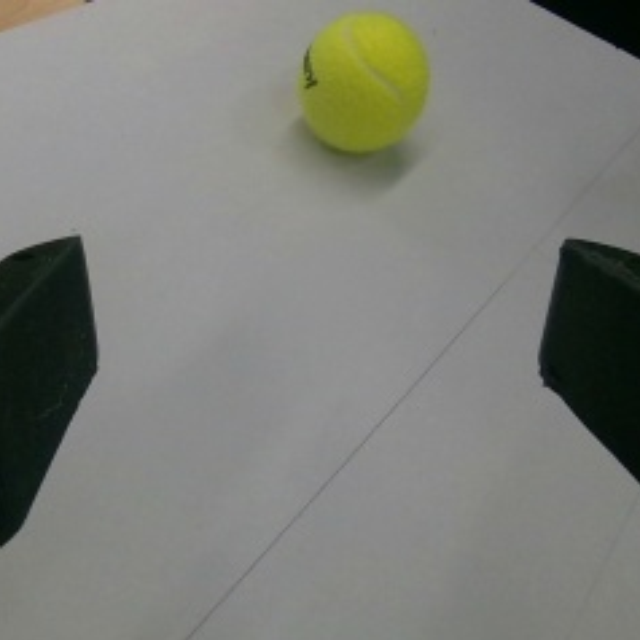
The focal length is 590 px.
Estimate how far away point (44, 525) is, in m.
0.186
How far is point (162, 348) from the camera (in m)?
0.229
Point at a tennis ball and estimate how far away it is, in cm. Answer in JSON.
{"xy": [364, 79], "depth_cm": 26.9}
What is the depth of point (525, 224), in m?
0.308
